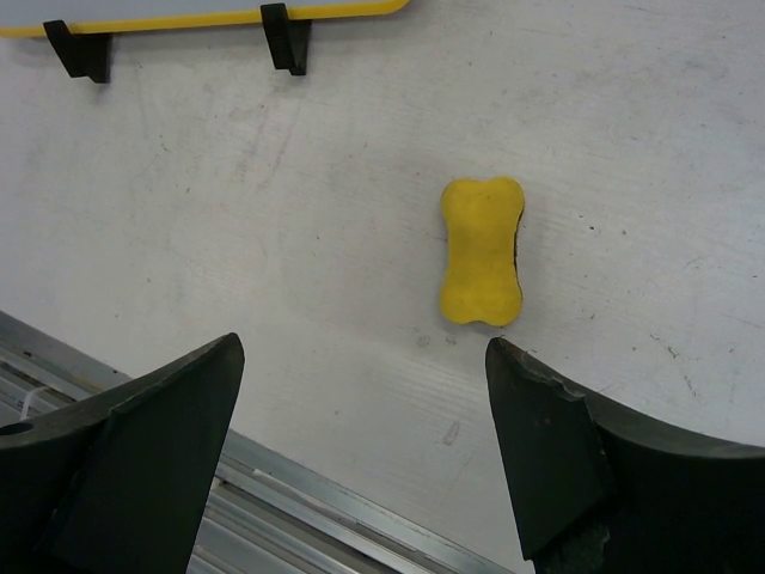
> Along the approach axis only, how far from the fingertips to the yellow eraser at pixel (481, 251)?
0.080 metres from the fingertips.
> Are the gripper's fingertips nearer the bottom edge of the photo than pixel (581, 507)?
No.
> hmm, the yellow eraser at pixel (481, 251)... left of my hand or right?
Right!
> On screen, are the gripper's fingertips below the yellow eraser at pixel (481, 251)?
Yes.
